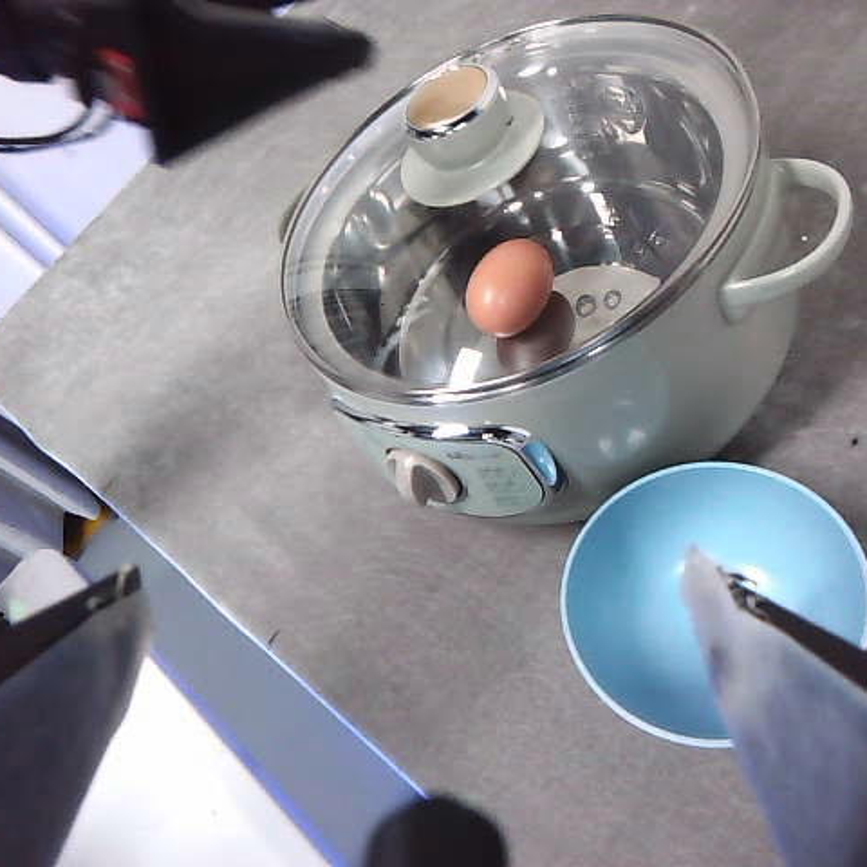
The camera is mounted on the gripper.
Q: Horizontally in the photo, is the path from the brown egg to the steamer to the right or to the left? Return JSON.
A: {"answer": "right"}
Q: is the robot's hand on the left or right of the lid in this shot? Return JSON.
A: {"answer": "left"}
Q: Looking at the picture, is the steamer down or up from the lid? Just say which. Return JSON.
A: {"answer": "down"}
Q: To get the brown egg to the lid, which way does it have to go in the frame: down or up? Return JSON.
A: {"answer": "up"}
